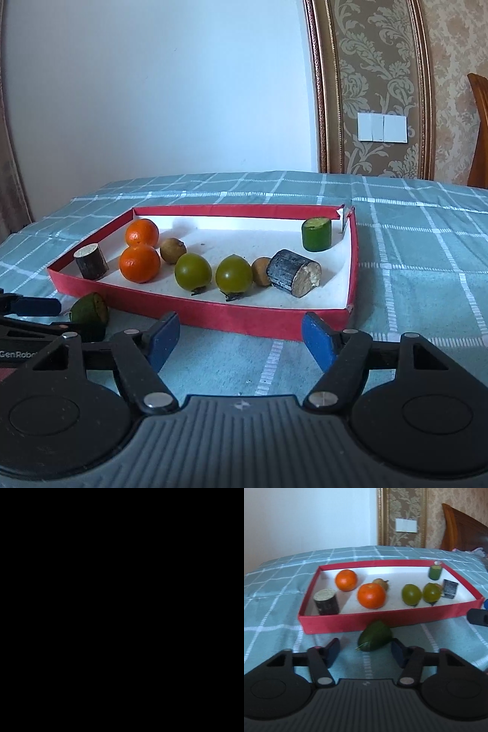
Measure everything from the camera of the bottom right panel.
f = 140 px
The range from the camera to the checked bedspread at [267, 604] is 24 cm.
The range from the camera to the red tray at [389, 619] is 18 cm.
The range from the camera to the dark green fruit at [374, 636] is 15 cm.
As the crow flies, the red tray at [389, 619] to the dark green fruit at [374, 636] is 4 cm.
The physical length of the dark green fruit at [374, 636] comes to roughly 4 cm.
